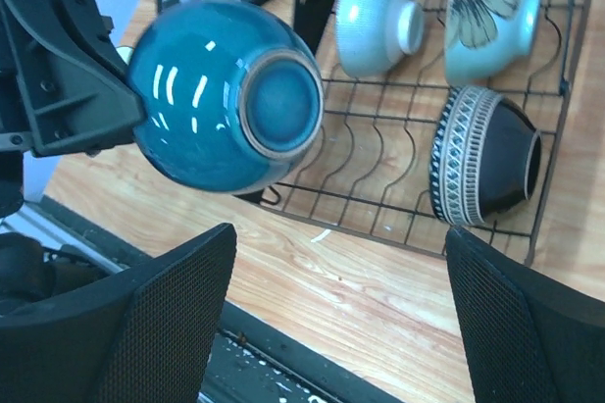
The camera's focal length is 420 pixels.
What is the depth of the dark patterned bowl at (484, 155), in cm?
30.6
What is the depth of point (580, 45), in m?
0.388
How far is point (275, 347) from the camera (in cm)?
43.5
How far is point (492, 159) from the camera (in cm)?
28.5
